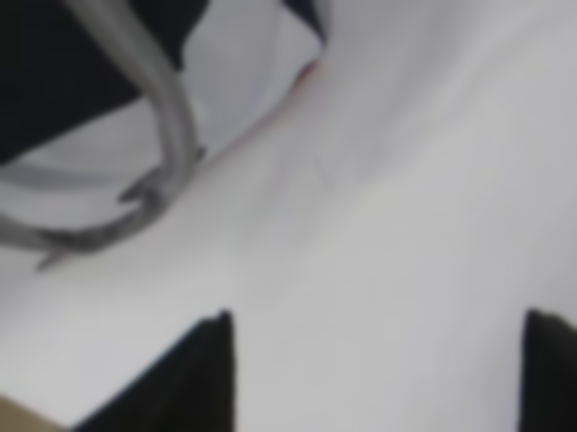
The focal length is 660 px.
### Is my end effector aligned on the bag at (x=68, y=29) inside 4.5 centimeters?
no

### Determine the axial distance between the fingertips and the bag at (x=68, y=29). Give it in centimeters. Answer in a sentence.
The along-axis distance from the fingertips to the bag at (x=68, y=29) works out to 14.8 centimeters.

